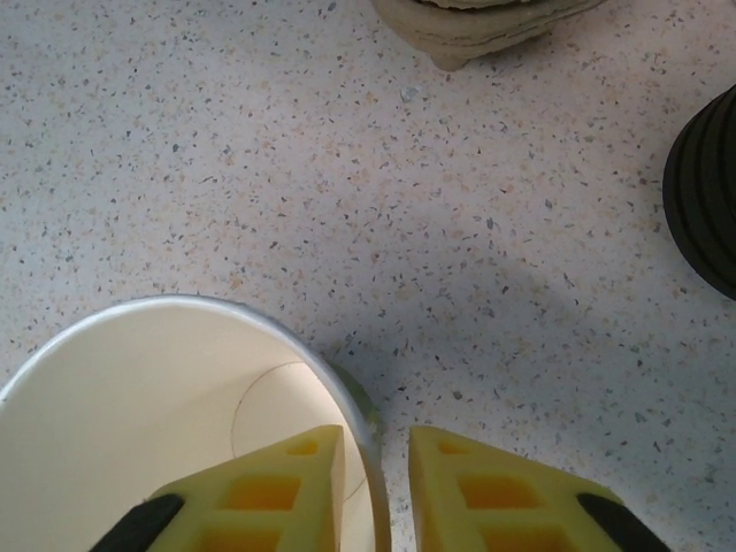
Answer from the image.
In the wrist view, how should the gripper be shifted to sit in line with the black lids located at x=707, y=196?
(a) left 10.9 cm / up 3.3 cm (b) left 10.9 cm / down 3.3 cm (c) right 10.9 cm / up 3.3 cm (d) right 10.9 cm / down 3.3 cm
(c) right 10.9 cm / up 3.3 cm
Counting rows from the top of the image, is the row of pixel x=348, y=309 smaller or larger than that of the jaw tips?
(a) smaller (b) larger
(a) smaller
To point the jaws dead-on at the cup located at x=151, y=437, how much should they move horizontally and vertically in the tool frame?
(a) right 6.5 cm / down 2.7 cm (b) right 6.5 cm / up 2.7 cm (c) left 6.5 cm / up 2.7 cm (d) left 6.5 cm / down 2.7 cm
(d) left 6.5 cm / down 2.7 cm
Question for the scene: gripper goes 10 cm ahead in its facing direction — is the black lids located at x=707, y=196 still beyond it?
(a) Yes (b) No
(b) No
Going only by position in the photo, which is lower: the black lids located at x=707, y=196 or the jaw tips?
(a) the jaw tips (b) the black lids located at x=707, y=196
(a) the jaw tips
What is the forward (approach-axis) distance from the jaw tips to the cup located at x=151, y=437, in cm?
2.8 cm
